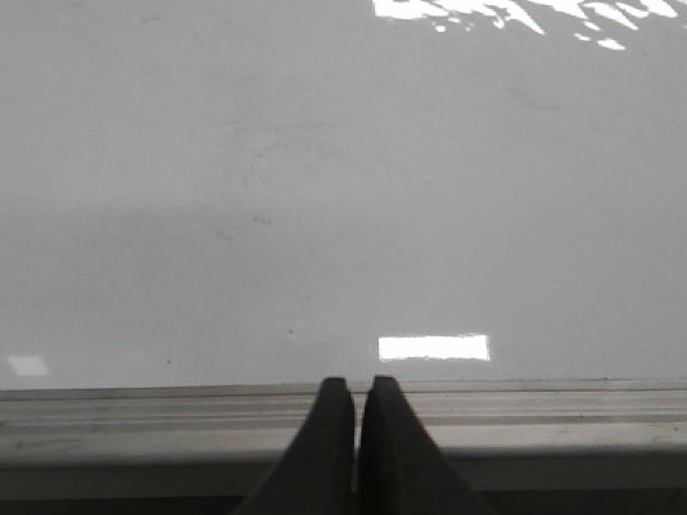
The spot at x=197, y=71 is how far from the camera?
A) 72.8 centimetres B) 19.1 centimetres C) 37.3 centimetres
B
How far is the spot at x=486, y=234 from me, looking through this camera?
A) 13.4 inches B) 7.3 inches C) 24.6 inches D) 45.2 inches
B
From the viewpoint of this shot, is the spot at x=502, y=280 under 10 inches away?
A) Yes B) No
A
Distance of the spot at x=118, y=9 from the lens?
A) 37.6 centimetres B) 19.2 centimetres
B
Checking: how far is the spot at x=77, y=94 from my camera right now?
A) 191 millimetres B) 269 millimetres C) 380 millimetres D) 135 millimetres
A
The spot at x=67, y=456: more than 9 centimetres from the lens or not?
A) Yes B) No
A
